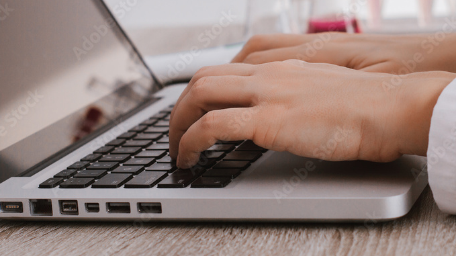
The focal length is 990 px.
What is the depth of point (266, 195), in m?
0.470
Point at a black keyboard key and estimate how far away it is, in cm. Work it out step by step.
Location: (180, 178)
Edge pixels: (157, 186), (203, 170)
Size in the image = sqrt((203 - 157)**2 + (186 - 170)**2) = 49 px
Physical size ~ 2.4 cm
Distance from the camera = focal length * physical size / size in the image = 990 * 2.4 / 49 = 48.5 cm
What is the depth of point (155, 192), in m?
0.479
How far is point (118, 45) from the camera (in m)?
0.720
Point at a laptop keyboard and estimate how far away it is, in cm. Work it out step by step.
Location: (154, 162)
Edge pixels: (41, 184), (264, 150)
Size in the image = sqrt((264 - 41)**2 + (184 - 150)**2) = 226 px
Physical size ~ 11.9 cm
Distance from the camera = focal length * physical size / size in the image = 990 * 11.9 / 226 = 52.1 cm
